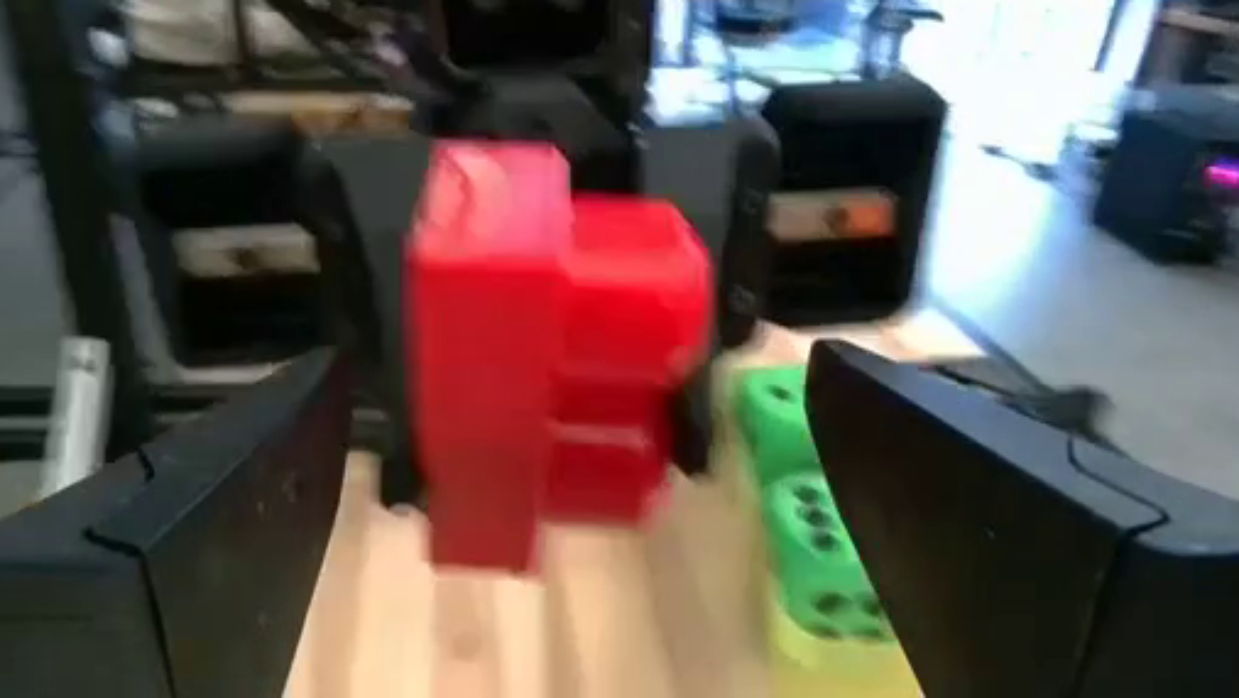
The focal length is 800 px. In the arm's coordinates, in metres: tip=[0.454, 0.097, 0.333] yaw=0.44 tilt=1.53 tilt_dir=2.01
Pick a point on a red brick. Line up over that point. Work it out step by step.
Red brick: at (552, 356)
Going straight down, the gripper lands at: (600, 390)
Gap right in the image ≈ -0.006 m
Gap up in the image ≈ -0.003 m
Image right, in the arm's axes = (cos(yaw), sin(yaw)) = (cos(0.44), sin(0.44)) = (0.905, 0.426)
Image up, in the arm's axes = (-sin(yaw), cos(yaw)) = (-0.426, 0.905)
Move = gap right · image right + gap up · image up = -0.006 · (0.905, 0.426) + (-0.003) · (-0.426, 0.905) = (-0.004, -0.005) m
Target = tip + move = (0.454, 0.097) + (-0.004, -0.005) = (0.450, 0.092) m
Length of the move = √((-0.004)² + (-0.005)²) = 0.006 m
Lined up to begin with (within 0.02 m)? 0.006 < 0.02, so yes
